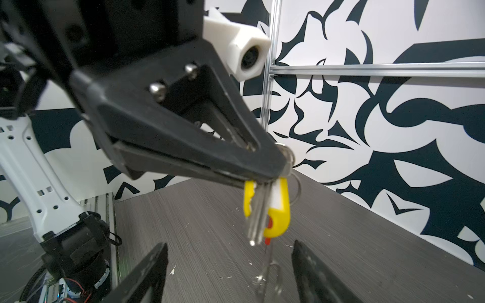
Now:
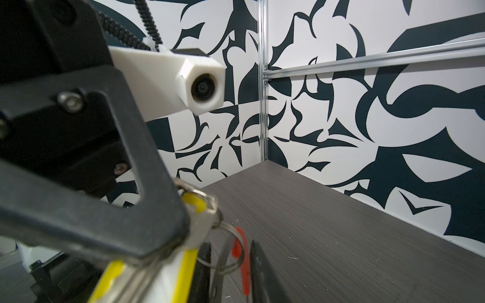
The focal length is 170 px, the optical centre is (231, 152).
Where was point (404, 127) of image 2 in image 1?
[399, 135]
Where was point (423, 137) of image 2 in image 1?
[415, 146]
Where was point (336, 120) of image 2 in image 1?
[337, 122]
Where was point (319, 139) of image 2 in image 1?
[318, 139]
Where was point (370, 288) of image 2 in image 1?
[357, 275]
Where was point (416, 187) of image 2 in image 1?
[402, 190]
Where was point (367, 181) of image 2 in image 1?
[358, 182]
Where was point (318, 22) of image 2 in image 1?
[331, 24]
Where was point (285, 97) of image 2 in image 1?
[289, 94]
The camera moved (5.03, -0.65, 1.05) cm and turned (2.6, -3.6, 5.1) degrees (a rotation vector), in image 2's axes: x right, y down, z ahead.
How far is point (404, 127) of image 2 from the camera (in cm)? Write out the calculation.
Match in image 1: (399, 135)
Lens distortion: small
With the camera's turn undone = (399, 135) rotated by (-2.6, 3.6, -5.1) degrees = (418, 126)
Shift in x = 418 - 404 = 14 px
Pixels from centre = 418 - 231 = 187 px
Depth = (focal length · move right - pixels from centre · move ahead) / shift = (170 · 5.03 - 187 · 1.05) / 14 = (855.1 - 196.35) / 14 = 658.75 / 14 = 47.1 cm
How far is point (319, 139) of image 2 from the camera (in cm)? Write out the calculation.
Match in image 1: (318, 139)
Lens distortion: small
With the camera's turn undone = (318, 139) rotated by (-2.6, 3.6, -5.1) degrees = (330, 138)
Shift in x = 330 - 319 = 11 px
Pixels from centre = 330 - 231 = 99 px
Depth = (focal length · move right - pixels from centre · move ahead) / shift = (170 · 5.03 - 99 · 1.05) / 11 = (855.1 - 103.95) / 11 = 751.15 / 11 = 68.3 cm
